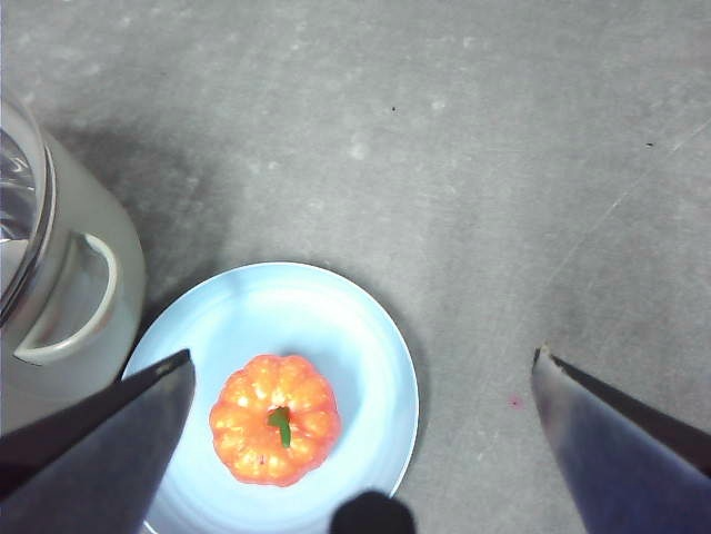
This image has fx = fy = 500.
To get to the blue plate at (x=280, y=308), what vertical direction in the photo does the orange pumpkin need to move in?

up

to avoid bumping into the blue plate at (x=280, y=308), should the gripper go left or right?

right

